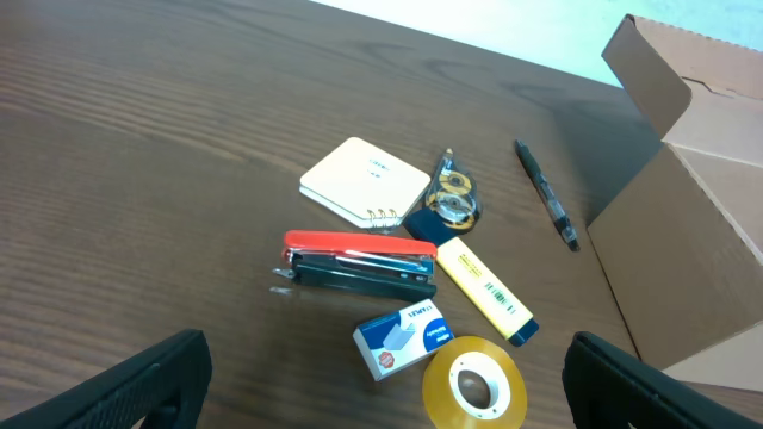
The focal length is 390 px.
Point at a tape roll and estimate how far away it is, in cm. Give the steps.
Position in the image: (470, 353)
Edge pixels: (423, 382), (522, 382)
Apparent span = 522 - 423 = 99 px
Real span ≈ 5.6 cm
Depth = focal length · real span / apparent span = 390 · 5.6 / 99 = 22.1 cm
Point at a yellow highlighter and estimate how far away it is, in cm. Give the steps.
Position in the image: (507, 314)
Edge pixels: (411, 214), (528, 336)
Apparent span = √((528 - 411)² + (336 - 214)²) = 169 px
Real span ≈ 11.4 cm
Depth = focal length · real span / apparent span = 390 · 11.4 / 169 = 26.3 cm
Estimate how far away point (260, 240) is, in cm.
26.1
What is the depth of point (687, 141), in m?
0.280
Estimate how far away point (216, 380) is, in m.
0.198
